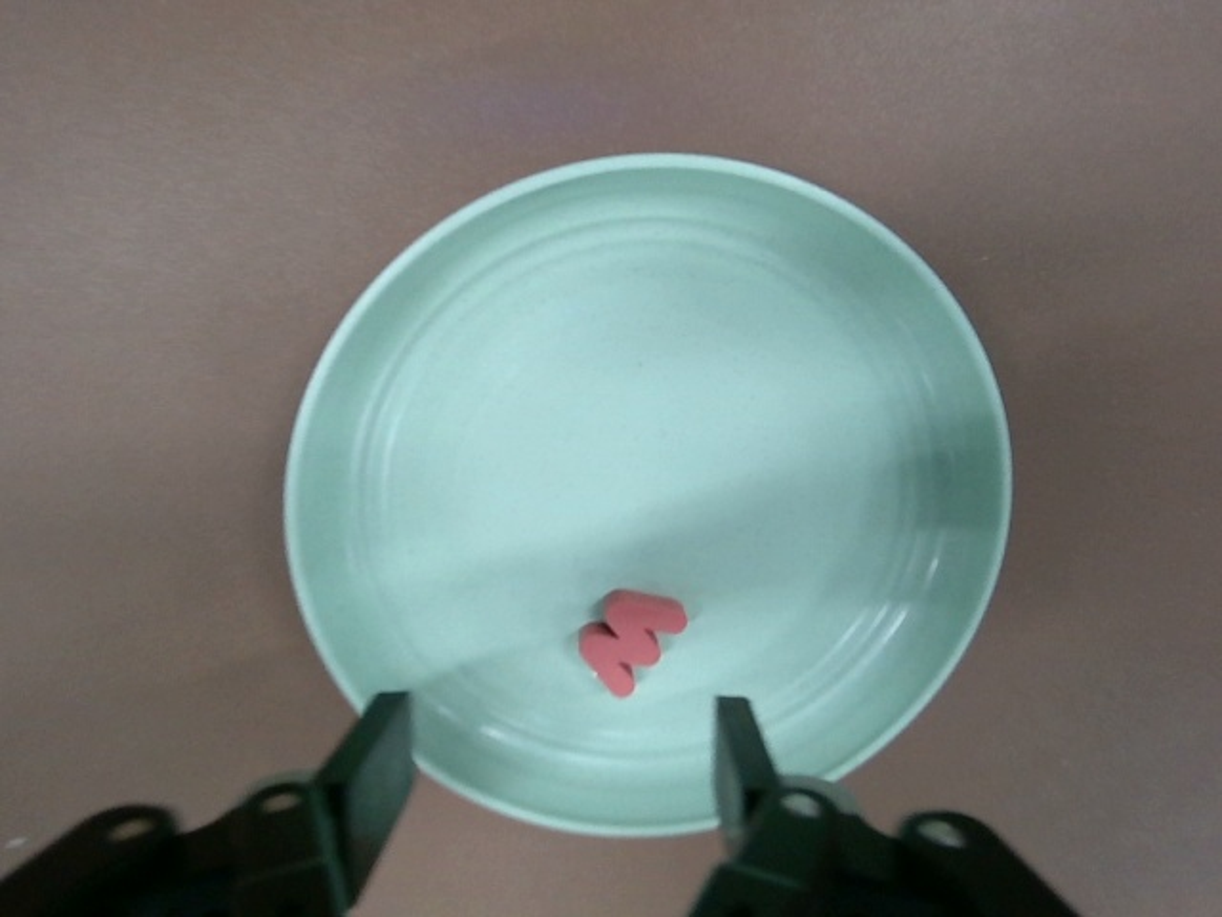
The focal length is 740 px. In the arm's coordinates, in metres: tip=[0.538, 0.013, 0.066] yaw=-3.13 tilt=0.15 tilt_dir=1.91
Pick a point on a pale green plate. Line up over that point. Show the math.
Pale green plate: pixel (673, 377)
Where the gripper would land: (567, 599)
Error right in the picture ≈ 0.032 m
Error up in the picture ≈ 0.069 m
Picture right, in the arm's axes = (cos(yaw), sin(yaw)) = (cos(-3.13), sin(-3.13)) = (-1.000, -0.012)
Picture up, in the arm's axes = (-sin(yaw), cos(yaw)) = (0.012, -1.000)
Move = error right × picture right + error up × picture up = 0.032 × (-1.000, -0.012) + 0.069 × (0.012, -1.000) = (-0.031, -0.069) m
New position = tip + move = (0.538, 0.013) + (-0.031, -0.069) = (0.507, -0.056) m
Length of the move = √((-0.031)² + (-0.069)²) = 0.076 m
Lined up before moving (within 0.02 m)? 0.076 ≥ 0.02, so no
